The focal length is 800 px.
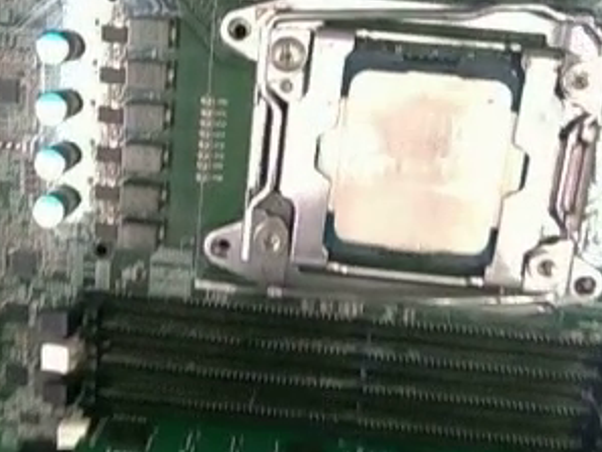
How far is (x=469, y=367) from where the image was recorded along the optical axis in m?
0.220

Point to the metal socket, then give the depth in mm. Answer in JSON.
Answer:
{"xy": [274, 151], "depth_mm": 204}

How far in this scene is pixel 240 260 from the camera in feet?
0.702

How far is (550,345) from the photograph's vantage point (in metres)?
0.219

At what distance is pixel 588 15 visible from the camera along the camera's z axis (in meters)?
0.196

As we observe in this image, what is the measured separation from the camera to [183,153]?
0.682 feet

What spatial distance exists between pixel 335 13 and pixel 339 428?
11.1cm

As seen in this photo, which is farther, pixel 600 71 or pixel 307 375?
pixel 307 375

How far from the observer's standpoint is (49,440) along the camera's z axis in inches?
9.01

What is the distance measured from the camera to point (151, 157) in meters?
0.202

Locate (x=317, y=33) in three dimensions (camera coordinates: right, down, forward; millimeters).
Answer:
(4, -47, 196)

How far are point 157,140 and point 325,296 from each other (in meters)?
0.061

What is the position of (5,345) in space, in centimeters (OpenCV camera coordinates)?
(-8.4, 3.4, 22.2)

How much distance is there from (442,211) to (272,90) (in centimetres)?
5.2

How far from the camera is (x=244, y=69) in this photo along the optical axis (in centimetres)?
20.2

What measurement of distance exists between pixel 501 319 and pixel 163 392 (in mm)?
94

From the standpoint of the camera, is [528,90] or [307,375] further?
[307,375]
